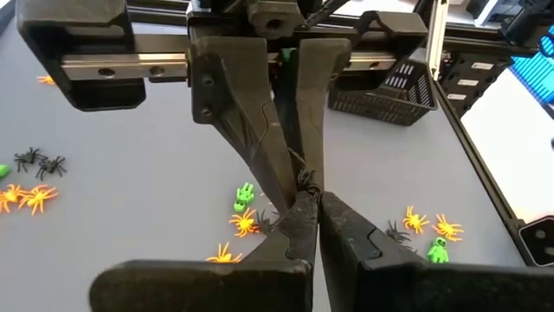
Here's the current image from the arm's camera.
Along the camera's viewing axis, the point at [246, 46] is 0.12 m out.
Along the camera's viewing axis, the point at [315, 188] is 0.12 m out.
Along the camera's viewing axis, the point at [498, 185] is 0.37 m out.
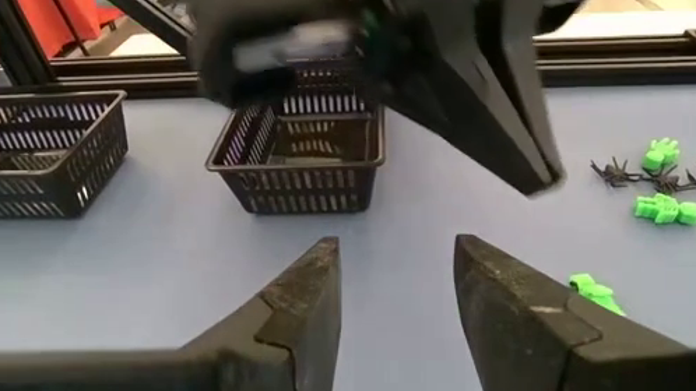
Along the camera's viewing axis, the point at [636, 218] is 0.29 m out.
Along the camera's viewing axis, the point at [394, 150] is 0.37 m out.
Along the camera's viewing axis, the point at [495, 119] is 0.16 m out.
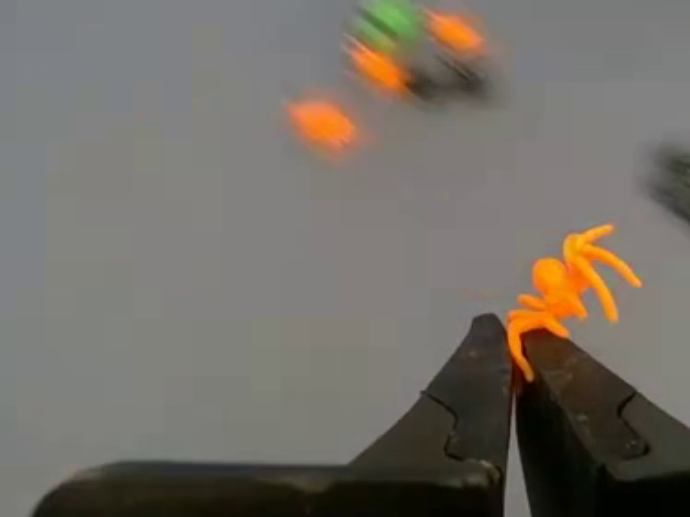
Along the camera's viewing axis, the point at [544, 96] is 0.30 m out.
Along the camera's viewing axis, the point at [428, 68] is 0.30 m out.
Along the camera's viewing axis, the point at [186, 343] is 0.24 m out.
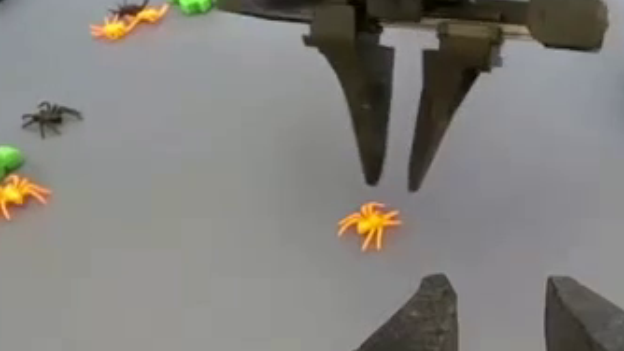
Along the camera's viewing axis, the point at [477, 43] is 0.25 m out.
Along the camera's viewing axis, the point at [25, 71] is 0.47 m out.
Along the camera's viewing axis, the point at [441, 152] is 0.37 m out.
